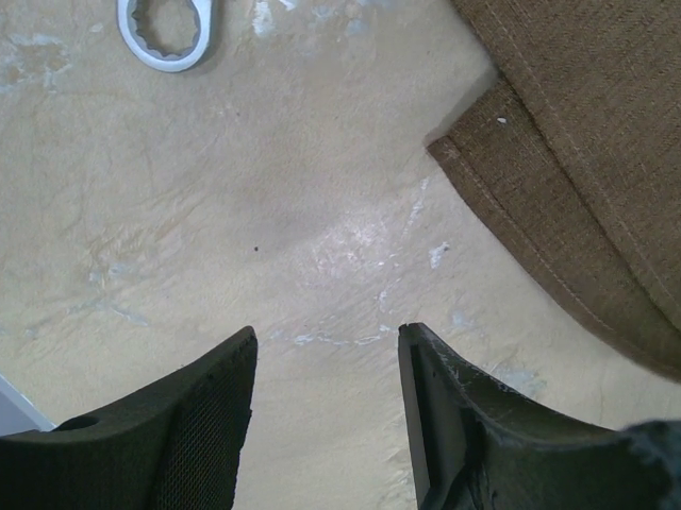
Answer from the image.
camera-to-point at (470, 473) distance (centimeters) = 7.5
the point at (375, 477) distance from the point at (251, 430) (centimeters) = 8.1
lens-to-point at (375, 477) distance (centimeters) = 26.9
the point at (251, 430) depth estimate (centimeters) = 24.8
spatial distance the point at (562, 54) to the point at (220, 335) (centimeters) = 18.7
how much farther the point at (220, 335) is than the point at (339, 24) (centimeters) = 5.8
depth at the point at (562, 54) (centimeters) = 16.5
